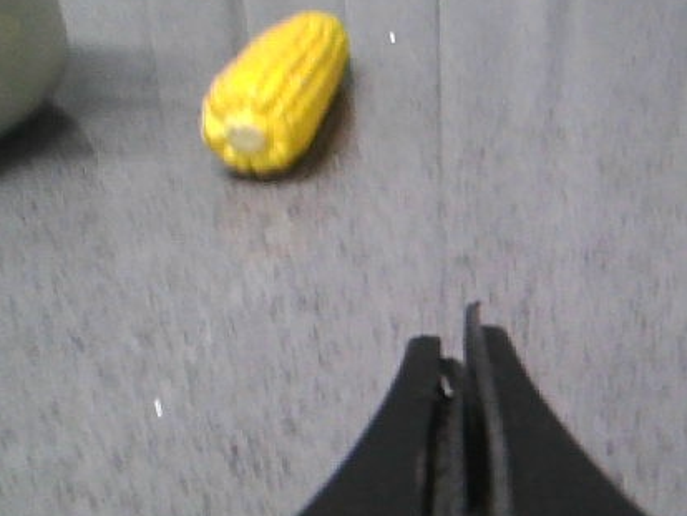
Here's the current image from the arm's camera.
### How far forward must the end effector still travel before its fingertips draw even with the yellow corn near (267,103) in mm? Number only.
252

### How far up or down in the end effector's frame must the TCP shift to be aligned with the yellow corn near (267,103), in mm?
28 down

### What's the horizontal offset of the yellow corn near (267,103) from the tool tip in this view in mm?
83 to the left

